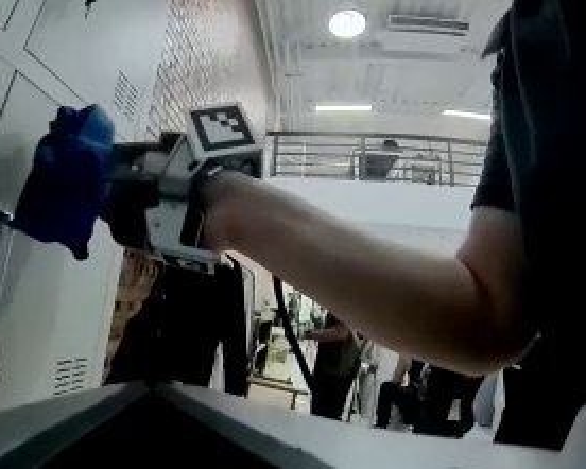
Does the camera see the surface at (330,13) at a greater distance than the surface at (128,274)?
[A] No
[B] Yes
[B]
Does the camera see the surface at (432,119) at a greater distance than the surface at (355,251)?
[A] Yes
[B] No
[A]
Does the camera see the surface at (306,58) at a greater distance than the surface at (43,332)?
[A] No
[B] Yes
[B]
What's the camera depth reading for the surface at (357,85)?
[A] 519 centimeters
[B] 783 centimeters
[A]
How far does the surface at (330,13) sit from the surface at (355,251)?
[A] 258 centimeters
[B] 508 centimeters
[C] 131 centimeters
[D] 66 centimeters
[B]
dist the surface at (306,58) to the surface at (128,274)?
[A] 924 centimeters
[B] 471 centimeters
[B]
